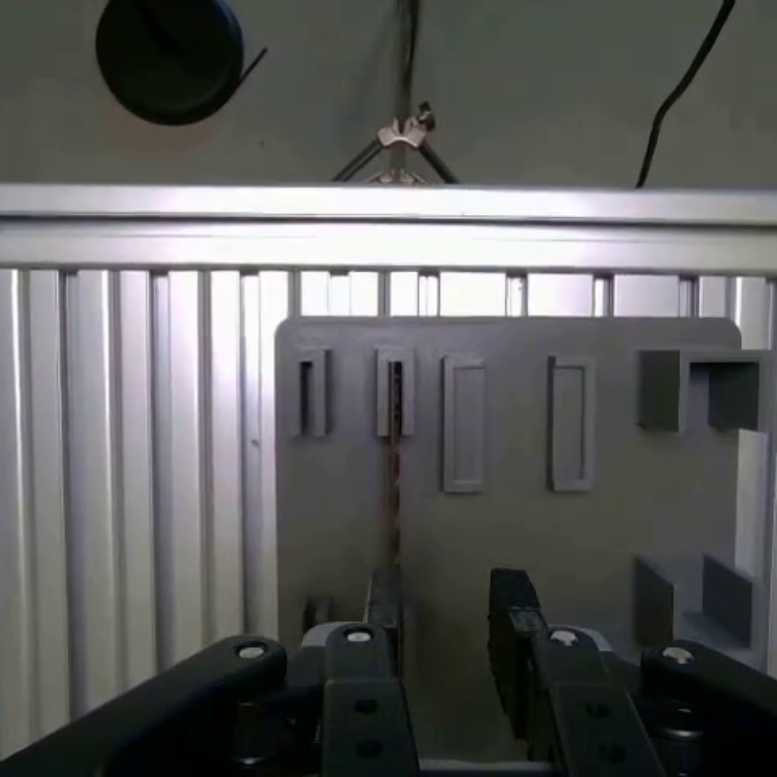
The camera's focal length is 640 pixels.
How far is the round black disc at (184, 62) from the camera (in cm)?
101.1
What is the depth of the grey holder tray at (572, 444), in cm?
28.7
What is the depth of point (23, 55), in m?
1.052
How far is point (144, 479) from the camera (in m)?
0.285
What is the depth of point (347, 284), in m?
0.284
